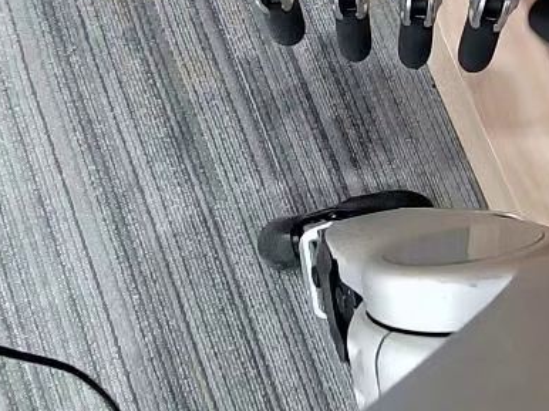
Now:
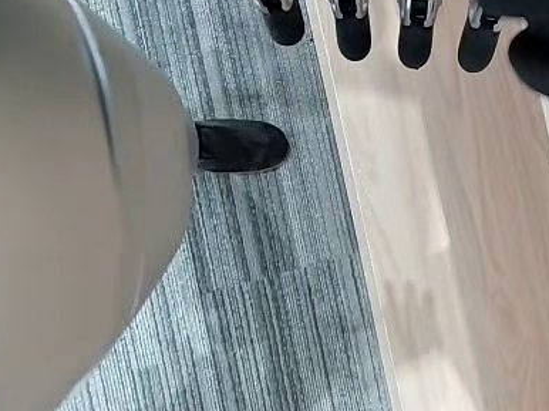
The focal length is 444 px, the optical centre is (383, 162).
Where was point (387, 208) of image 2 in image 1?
out of view
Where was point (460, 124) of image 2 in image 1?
out of view
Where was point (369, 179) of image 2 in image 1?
out of view
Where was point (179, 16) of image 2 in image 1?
[294, 90]
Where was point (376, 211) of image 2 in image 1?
out of view
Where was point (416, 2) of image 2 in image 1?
on the gripper
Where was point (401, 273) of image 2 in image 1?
out of view
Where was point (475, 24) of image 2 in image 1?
on the gripper
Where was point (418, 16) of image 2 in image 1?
on the gripper
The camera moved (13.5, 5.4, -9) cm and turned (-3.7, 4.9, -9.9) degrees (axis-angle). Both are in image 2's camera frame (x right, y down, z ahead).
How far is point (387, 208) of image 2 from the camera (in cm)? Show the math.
Same point in image 1: out of view, so can't triangulate
Estimated depth ≈ 54.6 cm
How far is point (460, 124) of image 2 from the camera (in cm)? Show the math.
Same point in image 1: out of view, so can't triangulate
Estimated depth ≈ 57.6 cm
